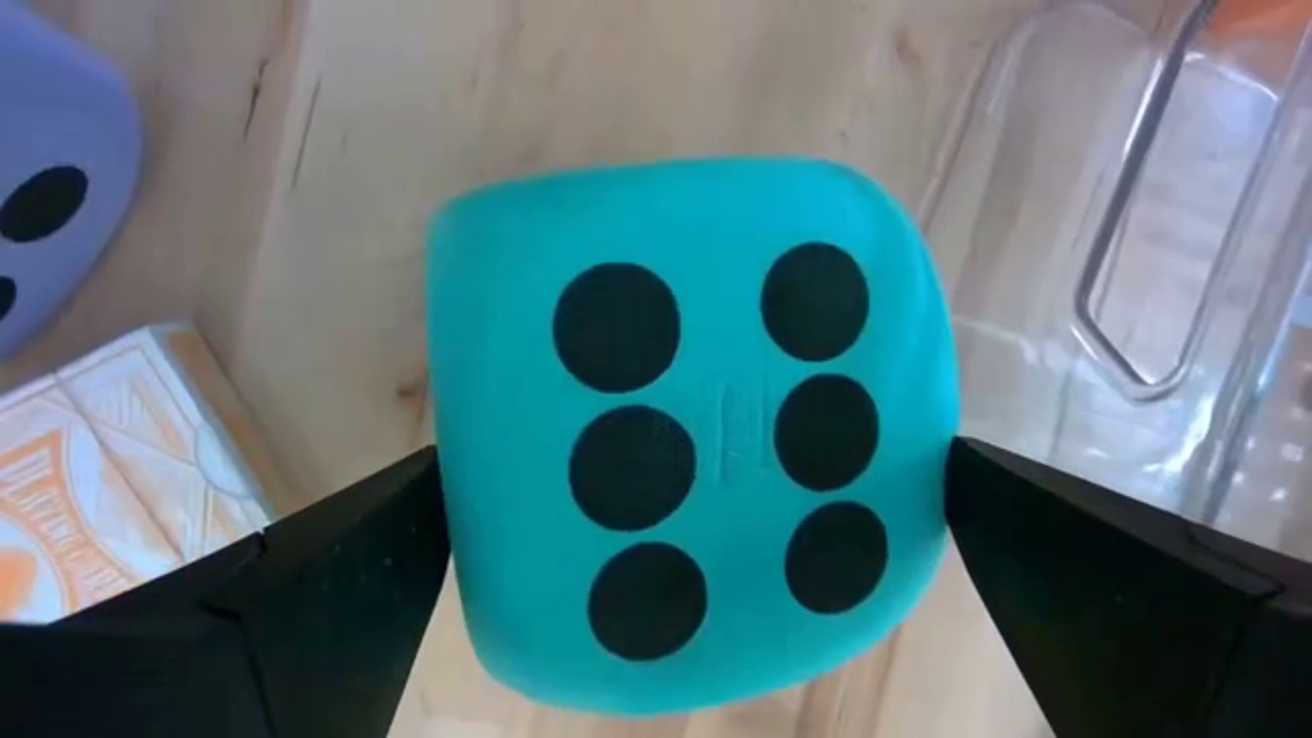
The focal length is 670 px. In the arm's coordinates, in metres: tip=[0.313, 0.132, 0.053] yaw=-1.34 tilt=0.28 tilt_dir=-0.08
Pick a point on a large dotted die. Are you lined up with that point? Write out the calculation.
Large dotted die: pixel (693, 376)
Spot straight below the gripper: (717, 480)
Error right in the picture ≈ -0.007 m
Error up in the picture ≈ 0.018 m
Picture right, in the arm's axes = (cos(yaw), sin(yaw)) = (cos(-1.34), sin(-1.34)) = (0.229, -0.973)
Picture up, in the arm's axes = (-sin(yaw), cos(yaw)) = (0.973, 0.229)
Move = error right × picture right + error up × picture up = -0.007 × (0.229, -0.973) + 0.018 × (0.973, 0.229) = (0.016, 0.011) m
Target = tip + move = (0.313, 0.132) + (0.016, 0.011) = (0.329, 0.143) m
Length of the move = √(0.016² + 0.011²) = 0.019 m
Lined up (within 0.02 m)? 0.019 < 0.02, so yes
